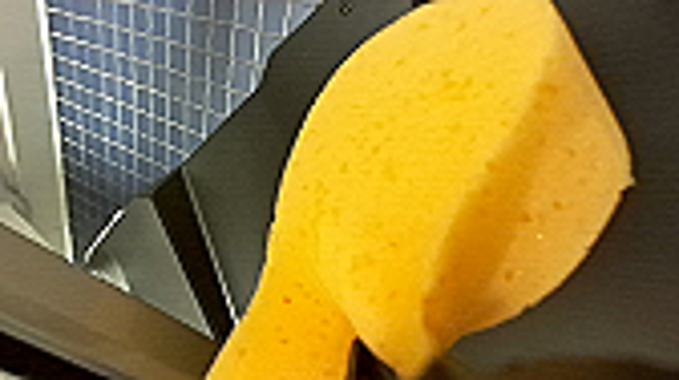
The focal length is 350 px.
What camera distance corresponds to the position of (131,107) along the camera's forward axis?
0.78 m

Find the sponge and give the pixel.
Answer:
(434, 192)

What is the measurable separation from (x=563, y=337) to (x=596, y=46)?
5.44 inches

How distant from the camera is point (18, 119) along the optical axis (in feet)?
2.90

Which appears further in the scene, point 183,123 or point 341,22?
point 183,123

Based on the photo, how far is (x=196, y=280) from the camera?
0.37 meters

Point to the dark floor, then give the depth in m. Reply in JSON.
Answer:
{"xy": [147, 95], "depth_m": 0.748}

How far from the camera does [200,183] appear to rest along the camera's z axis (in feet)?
1.30

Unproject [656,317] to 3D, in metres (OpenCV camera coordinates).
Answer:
(0.147, 0.056, 0.157)

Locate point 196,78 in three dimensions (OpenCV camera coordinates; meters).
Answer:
(-0.254, -0.217, 0.669)

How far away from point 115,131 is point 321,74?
782 millimetres

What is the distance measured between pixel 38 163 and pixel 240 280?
0.93m

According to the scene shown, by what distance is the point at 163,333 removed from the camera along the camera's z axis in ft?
0.61

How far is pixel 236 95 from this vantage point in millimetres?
631

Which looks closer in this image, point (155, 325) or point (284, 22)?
point (155, 325)

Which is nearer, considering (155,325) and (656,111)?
(656,111)

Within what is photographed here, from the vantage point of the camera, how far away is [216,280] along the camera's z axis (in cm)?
38.1

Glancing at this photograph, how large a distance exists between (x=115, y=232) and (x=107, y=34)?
0.56 meters

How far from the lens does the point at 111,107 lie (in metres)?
0.82
